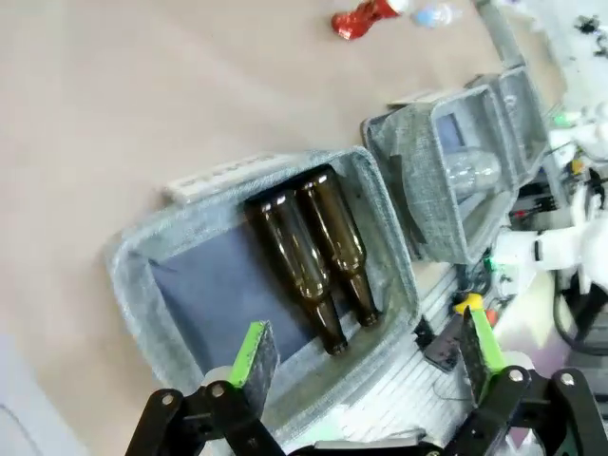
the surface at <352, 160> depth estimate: 14.5 in.
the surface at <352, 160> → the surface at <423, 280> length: 10.0 in.
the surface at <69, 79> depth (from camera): 10.1 in.
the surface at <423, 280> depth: 20.5 in.
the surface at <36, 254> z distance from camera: 9.4 in.
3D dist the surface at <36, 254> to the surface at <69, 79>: 6.6 in.
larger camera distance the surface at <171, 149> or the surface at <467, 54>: The surface at <467, 54>.
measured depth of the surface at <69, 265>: 10.1 in.
